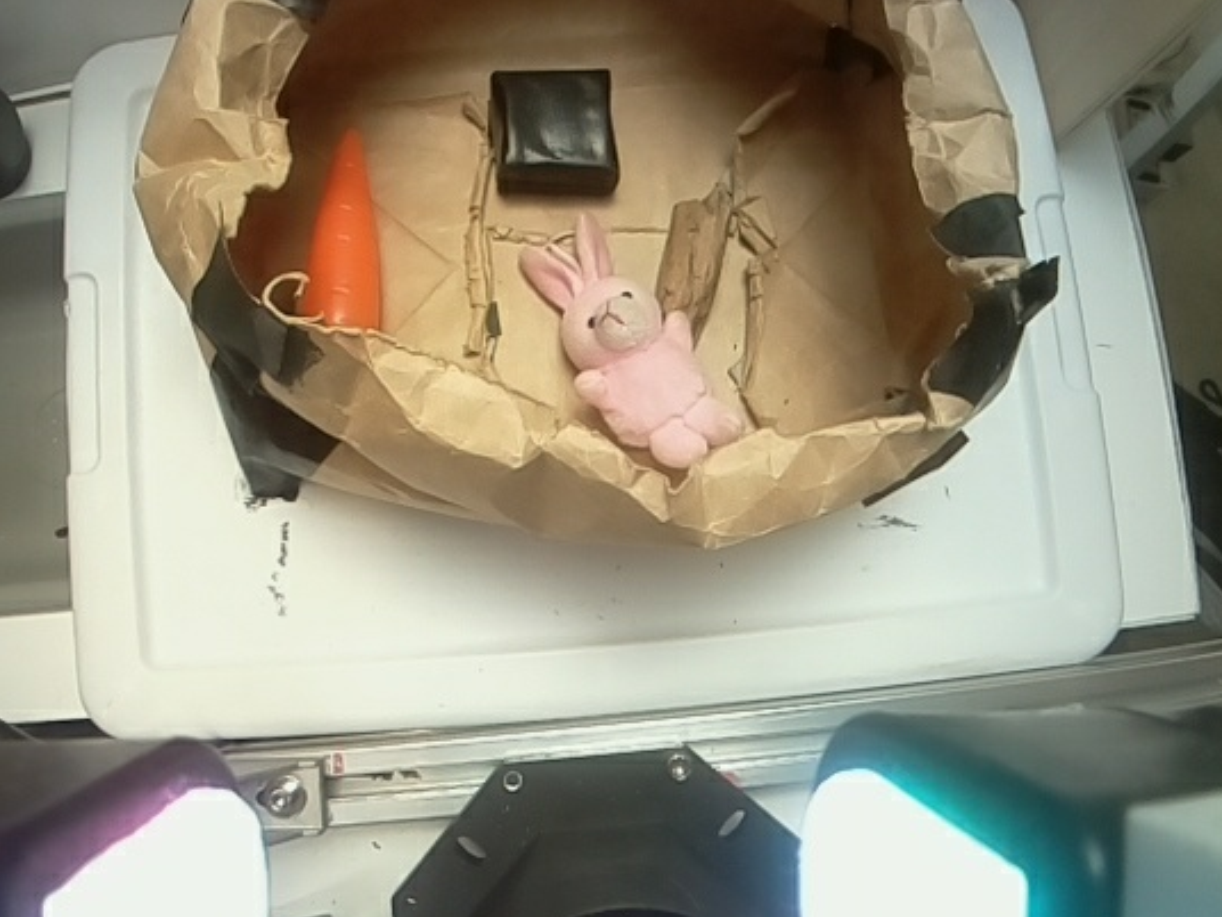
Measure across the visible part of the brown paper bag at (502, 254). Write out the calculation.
Real span ≈ 22.7 cm
Edges: (158, 254), (1022, 254)
Span in pixels = 1022 - 158 = 864 px
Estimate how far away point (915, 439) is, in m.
0.180
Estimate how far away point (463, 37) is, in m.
0.302
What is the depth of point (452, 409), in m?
0.182
